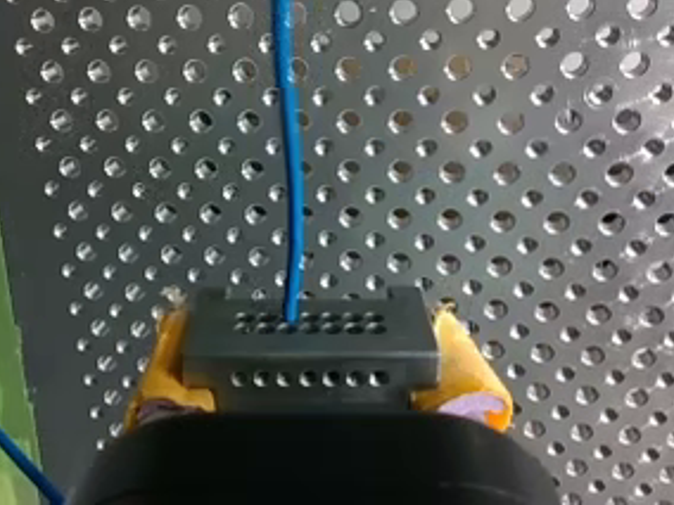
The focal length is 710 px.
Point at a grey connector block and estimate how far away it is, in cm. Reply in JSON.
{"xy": [345, 361], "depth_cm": 11.3}
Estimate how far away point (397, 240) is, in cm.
29.5
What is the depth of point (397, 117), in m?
0.28
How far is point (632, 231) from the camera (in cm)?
27.7
